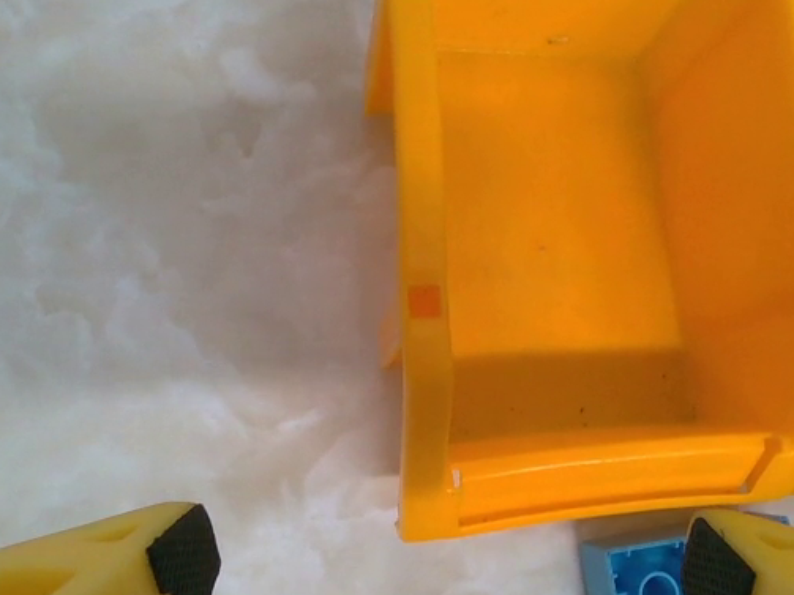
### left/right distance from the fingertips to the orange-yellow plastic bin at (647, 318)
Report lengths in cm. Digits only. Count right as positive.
7.3

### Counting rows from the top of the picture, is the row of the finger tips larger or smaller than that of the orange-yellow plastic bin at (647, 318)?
larger

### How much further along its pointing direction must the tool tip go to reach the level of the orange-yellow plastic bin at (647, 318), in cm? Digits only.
13.2

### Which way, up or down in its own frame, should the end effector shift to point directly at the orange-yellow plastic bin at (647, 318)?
down

